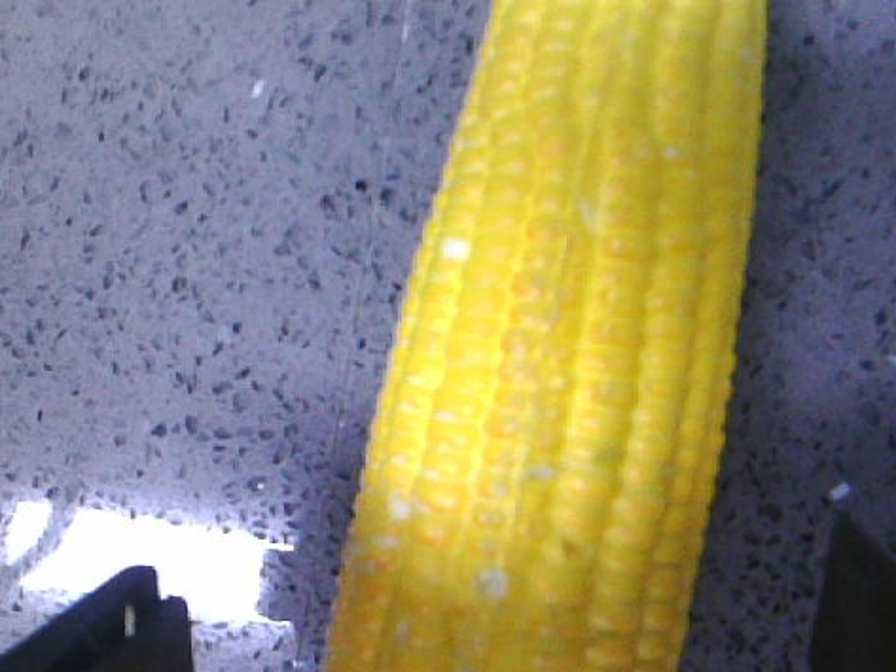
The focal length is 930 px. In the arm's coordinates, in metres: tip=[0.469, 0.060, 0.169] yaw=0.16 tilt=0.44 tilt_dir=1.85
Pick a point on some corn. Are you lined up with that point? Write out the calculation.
Corn: at (525, 546)
Spot straight below the gripper: (503, 623)
Offset right in the image ~ 0.004 m
Offset up in the image ~ 0.010 m
Image right, in the arm's axes = (cos(yaw), sin(yaw)) = (cos(0.16), sin(0.16)) = (0.987, 0.159)
Image up, in the arm's axes = (-sin(yaw), cos(yaw)) = (-0.159, 0.987)
Move = offset right * image right + offset up * image up = 0.004 * (0.987, 0.159) + 0.010 * (-0.159, 0.987) = (0.002, 0.011) m
Target = tip + move = (0.469, 0.060) + (0.002, 0.011) = (0.471, 0.071) m
Distance to move = sqrt(0.002**2 + 0.011**2) = 0.011 m
Lined up (within 0.02 m)? 0.011 < 0.02, so yes
